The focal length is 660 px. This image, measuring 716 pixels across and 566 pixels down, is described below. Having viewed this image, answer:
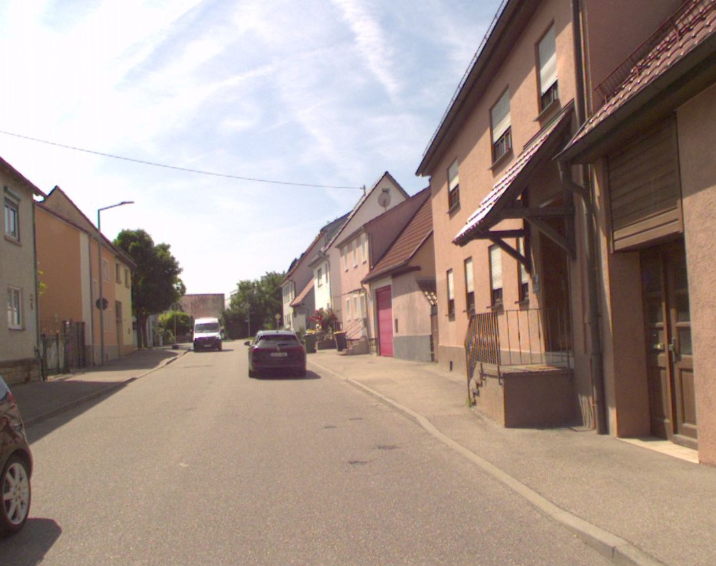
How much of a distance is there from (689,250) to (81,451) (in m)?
7.33

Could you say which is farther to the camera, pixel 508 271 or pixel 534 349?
pixel 508 271

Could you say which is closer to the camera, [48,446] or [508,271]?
[48,446]

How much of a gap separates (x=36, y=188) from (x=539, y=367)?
1846 cm

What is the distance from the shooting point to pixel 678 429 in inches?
291

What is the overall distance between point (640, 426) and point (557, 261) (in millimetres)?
3043

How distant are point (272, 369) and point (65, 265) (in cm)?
1583

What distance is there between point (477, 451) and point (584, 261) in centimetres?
289

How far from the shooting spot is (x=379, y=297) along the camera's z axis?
1187 inches

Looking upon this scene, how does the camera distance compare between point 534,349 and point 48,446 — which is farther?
point 534,349

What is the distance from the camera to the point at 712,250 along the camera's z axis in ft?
19.8

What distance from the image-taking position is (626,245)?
789 centimetres

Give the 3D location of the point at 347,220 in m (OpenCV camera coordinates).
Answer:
(-0.85, -4.07, 44.67)

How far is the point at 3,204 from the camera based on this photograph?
19312 mm

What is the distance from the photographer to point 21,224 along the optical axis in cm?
2094

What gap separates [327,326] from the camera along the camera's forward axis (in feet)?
131

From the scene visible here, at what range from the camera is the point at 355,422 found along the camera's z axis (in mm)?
9993

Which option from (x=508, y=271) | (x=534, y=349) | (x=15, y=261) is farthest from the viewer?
(x=15, y=261)

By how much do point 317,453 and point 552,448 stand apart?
2.62 meters

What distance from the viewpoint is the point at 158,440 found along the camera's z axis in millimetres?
8655

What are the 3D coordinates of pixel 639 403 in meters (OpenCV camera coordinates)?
(3.31, 1.42, 7.96)

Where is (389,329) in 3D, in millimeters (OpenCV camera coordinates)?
(1253, 2037, 28643)

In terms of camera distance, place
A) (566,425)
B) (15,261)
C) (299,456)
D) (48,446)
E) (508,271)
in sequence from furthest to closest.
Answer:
(15,261), (508,271), (566,425), (299,456), (48,446)
